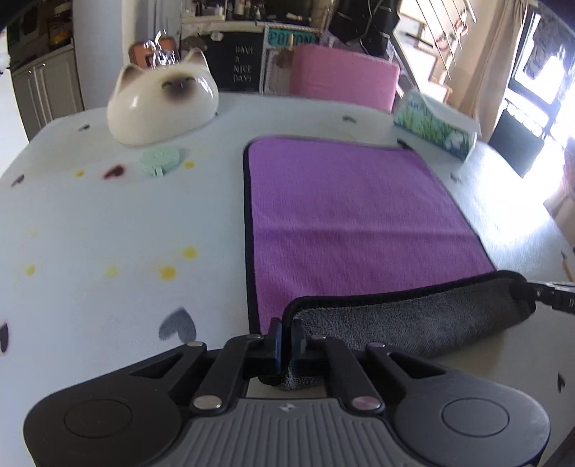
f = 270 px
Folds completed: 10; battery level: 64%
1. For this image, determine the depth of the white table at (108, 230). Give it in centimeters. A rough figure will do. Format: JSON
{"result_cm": 22}
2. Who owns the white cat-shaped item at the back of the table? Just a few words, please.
Can't tell from the photo
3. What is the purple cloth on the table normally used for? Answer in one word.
Drying
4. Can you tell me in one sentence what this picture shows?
A black gripper is holding the edge of a purple cloth with a grey underside, partly folded over on a pale table with a few other items behind it.
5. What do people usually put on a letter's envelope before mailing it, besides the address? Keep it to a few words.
A postage stamp
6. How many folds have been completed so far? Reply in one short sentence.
10 folds have been completed.
